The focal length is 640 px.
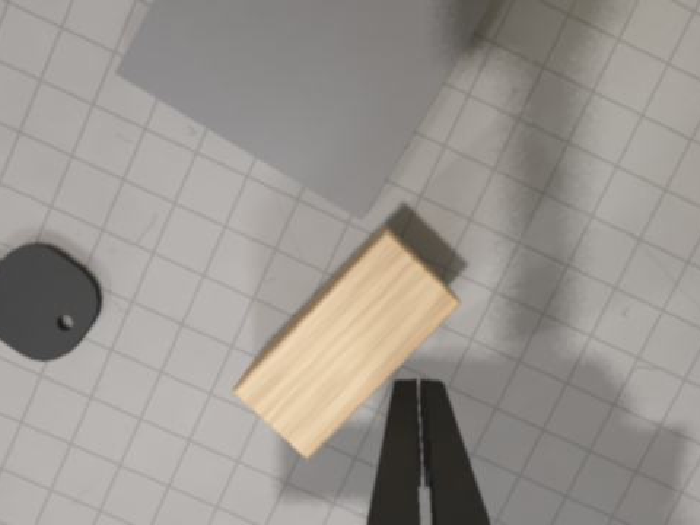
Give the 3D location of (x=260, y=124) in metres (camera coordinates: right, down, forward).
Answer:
(-0.021, -0.033, 0.154)

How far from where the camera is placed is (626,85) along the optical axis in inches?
6.20

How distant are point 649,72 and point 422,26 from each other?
0.192 ft

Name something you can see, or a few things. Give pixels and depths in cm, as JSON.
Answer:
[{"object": "key", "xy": [25, 292], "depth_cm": 16.6}, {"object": "block", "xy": [346, 341], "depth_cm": 14.0}, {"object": "tile", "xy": [305, 79], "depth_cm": 15.3}]

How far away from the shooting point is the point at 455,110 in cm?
16.0

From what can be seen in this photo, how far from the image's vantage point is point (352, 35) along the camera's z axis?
15.1 cm

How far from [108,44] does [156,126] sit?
2.3cm

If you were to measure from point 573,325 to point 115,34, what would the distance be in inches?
5.37

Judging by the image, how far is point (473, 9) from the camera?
0.490 feet

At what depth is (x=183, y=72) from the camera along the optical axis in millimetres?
154

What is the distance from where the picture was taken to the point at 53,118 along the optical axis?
6.44 inches

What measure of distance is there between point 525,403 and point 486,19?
98mm

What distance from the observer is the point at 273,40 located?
5.98 inches

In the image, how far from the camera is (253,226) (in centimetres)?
16.5

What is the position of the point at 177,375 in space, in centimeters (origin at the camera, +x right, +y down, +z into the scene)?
(-4.5, 2.9, 17.0)
